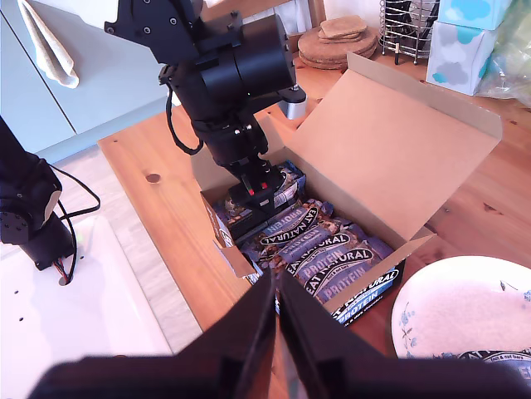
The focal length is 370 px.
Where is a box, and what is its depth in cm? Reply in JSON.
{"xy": [461, 49], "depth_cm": 67.3}
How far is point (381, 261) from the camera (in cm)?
41.1
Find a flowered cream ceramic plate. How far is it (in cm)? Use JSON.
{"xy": [465, 303], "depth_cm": 42.1}
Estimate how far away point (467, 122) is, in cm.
41.0
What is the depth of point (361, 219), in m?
0.464
